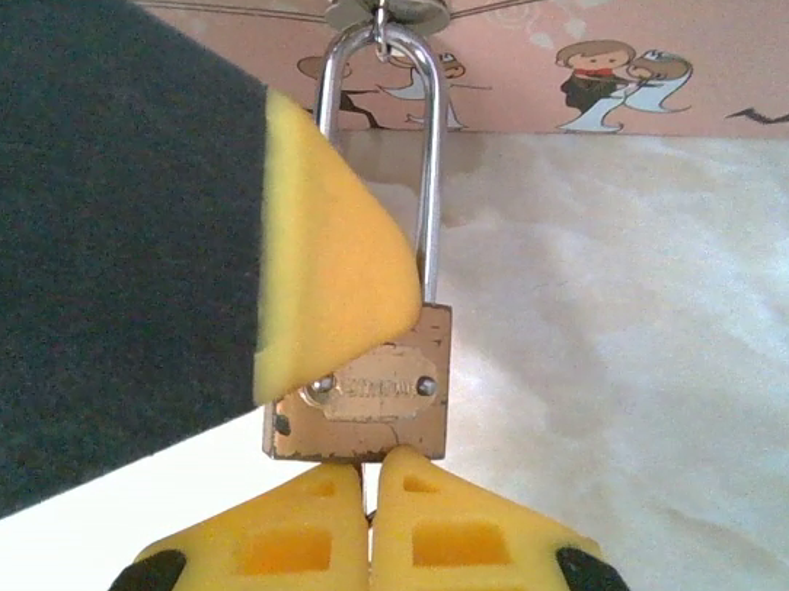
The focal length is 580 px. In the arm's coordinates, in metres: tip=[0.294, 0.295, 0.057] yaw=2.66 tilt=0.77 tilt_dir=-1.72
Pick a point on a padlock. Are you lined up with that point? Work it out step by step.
Padlock: at (383, 392)
Spot straight below the gripper: (423, 469)
Error right in the picture ≈ 0.005 m, after correcting for the viewing angle (in raw pixels, the point is left of the landing spot)
Error up in the picture ≈ 0.015 m
Picture right, in the arm's axes = (cos(yaw), sin(yaw)) = (cos(2.66), sin(2.66)) = (-0.886, 0.463)
Picture up, in the arm's axes = (-sin(yaw), cos(yaw)) = (-0.463, -0.886)
Move = error right × picture right + error up × picture up = 0.005 × (-0.886, 0.463) + 0.015 × (-0.463, -0.886) = (-0.011, -0.011) m
Goal = tip + move = (0.294, 0.295) + (-0.011, -0.011) = (0.283, 0.284) m
Length of the move = √((-0.011)² + (-0.011)²) = 0.016 m
Lined up (within 0.02 m)? 0.016 < 0.02, so yes
